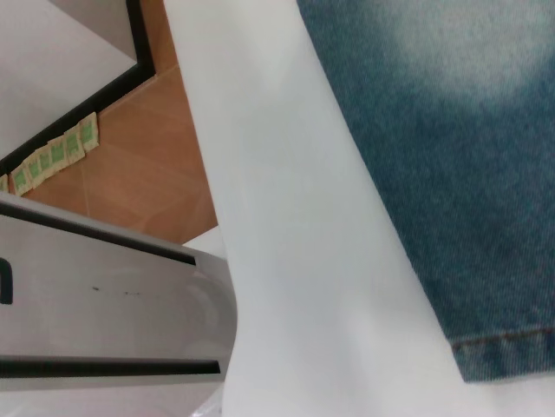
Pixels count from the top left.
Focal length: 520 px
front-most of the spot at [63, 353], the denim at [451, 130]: The denim at [451, 130].
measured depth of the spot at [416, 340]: 9.4 inches.
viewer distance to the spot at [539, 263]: 8.8 inches.
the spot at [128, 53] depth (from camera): 55.4 inches.
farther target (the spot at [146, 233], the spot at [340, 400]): The spot at [146, 233].
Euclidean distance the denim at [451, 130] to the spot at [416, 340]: 4.0 inches.
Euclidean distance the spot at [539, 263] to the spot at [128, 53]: 53.7 inches.
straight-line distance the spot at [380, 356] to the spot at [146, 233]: 45.2 inches.
